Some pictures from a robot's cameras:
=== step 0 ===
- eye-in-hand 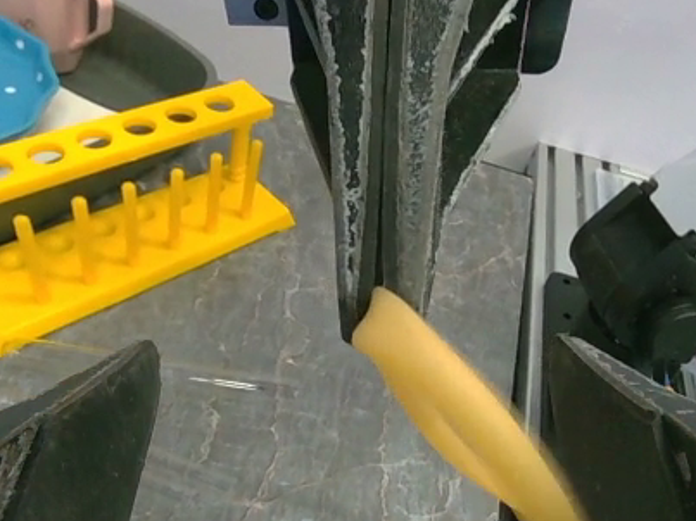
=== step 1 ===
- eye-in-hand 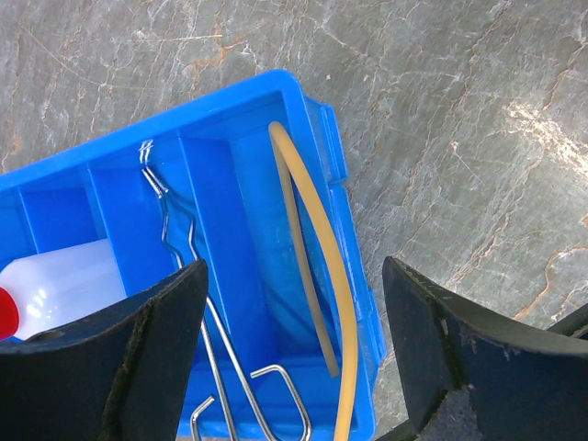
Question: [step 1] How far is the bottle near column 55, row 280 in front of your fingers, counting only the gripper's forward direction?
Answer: 4.1 cm in the pointing direction.

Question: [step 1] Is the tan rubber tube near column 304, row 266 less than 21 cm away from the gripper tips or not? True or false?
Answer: true

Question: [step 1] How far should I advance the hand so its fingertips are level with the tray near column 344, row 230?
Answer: The tray near column 344, row 230 is 3.9 cm ahead.

